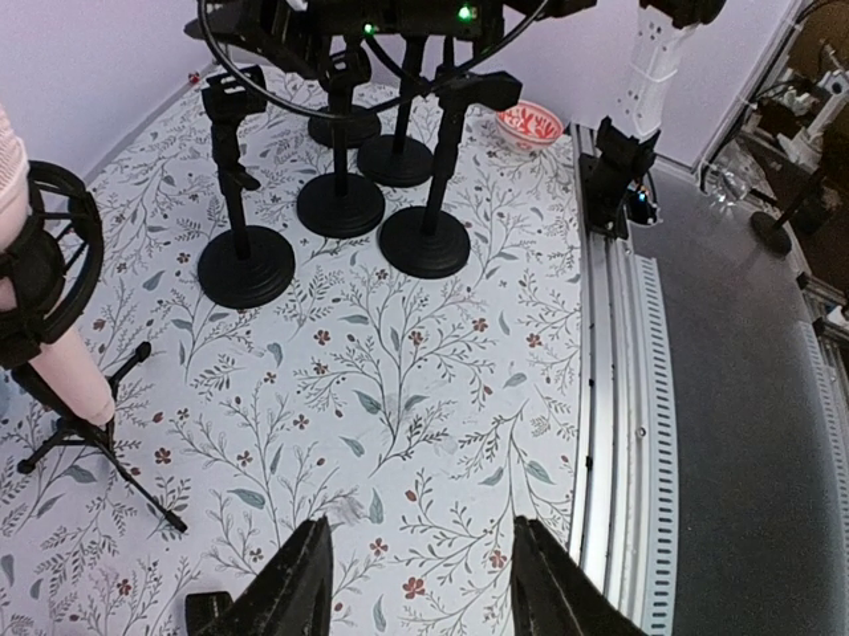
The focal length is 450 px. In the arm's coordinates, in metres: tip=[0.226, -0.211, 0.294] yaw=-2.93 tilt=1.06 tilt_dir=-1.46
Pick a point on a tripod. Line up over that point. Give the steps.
Tripod: at (93, 436)
Spot straight below the gripper: (364, 574)
Offset right in the picture ~ -0.231 m
Offset up in the picture ~ 0.075 m
Picture right, in the arm's axes = (cos(yaw), sin(yaw)) = (cos(-2.93), sin(-2.93)) = (-0.978, -0.210)
Picture up, in the arm's axes = (-sin(yaw), cos(yaw)) = (0.210, -0.978)
Move = offset right * picture right + offset up * picture up = -0.231 * (-0.978, -0.210) + 0.075 * (0.210, -0.978) = (0.242, -0.025) m
New position = tip + move = (0.226, -0.211) + (0.242, -0.025) = (0.468, -0.236) m
Distance to move = sqrt(0.242**2 + (-0.025)**2) = 0.243 m
Lined up already (within 0.02 m)? 0.243 >= 0.02, so no
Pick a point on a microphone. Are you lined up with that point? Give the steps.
Microphone: at (63, 363)
Spot straight below the gripper: (364, 574)
Offset right in the picture ~ -0.174 m
Offset up in the picture ~ 0.073 m
Picture right, in the arm's axes = (cos(yaw), sin(yaw)) = (cos(-2.93), sin(-2.93)) = (-0.978, -0.210)
Picture up, in the arm's axes = (-sin(yaw), cos(yaw)) = (0.210, -0.978)
Move = offset right * picture right + offset up * picture up = -0.174 * (-0.978, -0.210) + 0.073 * (0.210, -0.978) = (0.186, -0.035) m
New position = tip + move = (0.226, -0.211) + (0.186, -0.035) = (0.412, -0.246) m
Distance to move = sqrt(0.186**2 + (-0.035)**2) = 0.189 m
Lined up (within 0.02 m)? 0.189 >= 0.02, so no
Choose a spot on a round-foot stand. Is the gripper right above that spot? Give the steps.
Round-foot stand: at (236, 284)
Spot straight below the gripper: (364, 574)
Offset right in the picture ~ -0.152 m
Offset up in the picture ~ 0.274 m
Picture right, in the arm's axes = (cos(yaw), sin(yaw)) = (cos(-2.93), sin(-2.93)) = (-0.978, -0.210)
Picture up, in the arm's axes = (-sin(yaw), cos(yaw)) = (0.210, -0.978)
Move = offset right * picture right + offset up * picture up = -0.152 * (-0.978, -0.210) + 0.274 * (0.210, -0.978) = (0.206, -0.236) m
New position = tip + move = (0.226, -0.211) + (0.206, -0.236) = (0.432, -0.447) m
Distance to move = sqrt(0.206**2 + (-0.236)**2) = 0.313 m
Lined up (within 0.02 m)? 0.313 >= 0.02, so no
